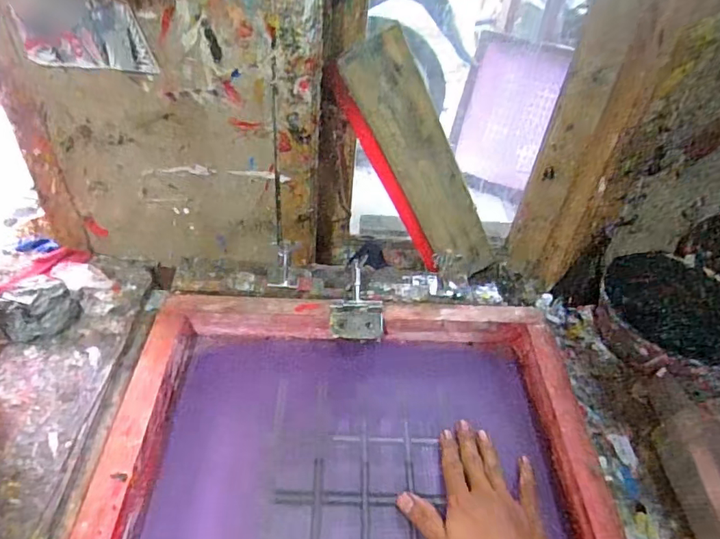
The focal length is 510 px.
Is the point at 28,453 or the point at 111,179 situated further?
the point at 111,179

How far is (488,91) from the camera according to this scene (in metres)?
2.176

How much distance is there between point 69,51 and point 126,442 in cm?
43.6

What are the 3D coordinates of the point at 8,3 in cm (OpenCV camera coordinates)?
(-37.5, -28.4, 54.5)

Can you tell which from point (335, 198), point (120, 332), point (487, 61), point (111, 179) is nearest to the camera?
point (120, 332)

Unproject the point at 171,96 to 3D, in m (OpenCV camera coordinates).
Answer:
(-0.228, -0.209, 0.618)

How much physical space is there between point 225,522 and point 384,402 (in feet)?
0.668

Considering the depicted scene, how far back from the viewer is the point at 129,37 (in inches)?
22.36

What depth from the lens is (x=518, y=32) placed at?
6.865ft

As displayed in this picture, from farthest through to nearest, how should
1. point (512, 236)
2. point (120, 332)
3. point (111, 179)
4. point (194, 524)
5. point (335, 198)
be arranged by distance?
point (512, 236), point (335, 198), point (111, 179), point (120, 332), point (194, 524)

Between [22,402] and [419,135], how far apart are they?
589mm

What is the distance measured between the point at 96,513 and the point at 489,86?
2.136 metres

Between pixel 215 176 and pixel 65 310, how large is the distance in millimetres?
252

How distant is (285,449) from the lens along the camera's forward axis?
1.716ft

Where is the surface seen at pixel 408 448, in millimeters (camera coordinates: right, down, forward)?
(51, 187, 534)

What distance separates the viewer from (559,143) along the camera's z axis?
77.0 centimetres

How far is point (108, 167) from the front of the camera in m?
0.686

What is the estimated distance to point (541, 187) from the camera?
2.686ft

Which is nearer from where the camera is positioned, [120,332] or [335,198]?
[120,332]

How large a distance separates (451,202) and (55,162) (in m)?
0.570

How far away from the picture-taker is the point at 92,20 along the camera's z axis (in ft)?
1.819

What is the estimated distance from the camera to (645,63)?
2.088 ft

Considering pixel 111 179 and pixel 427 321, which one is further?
pixel 111 179
